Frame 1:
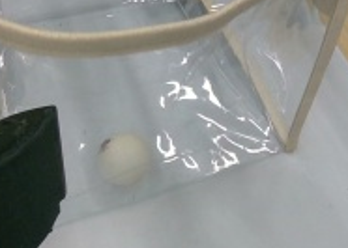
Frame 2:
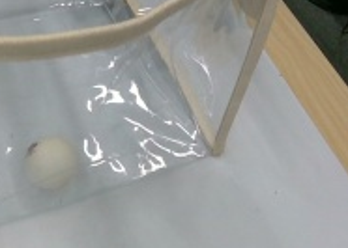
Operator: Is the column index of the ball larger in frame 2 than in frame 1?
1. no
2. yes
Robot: 1. no
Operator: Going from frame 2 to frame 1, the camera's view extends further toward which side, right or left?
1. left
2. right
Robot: 1. left
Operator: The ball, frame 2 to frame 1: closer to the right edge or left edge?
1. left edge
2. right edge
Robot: 2. right edge
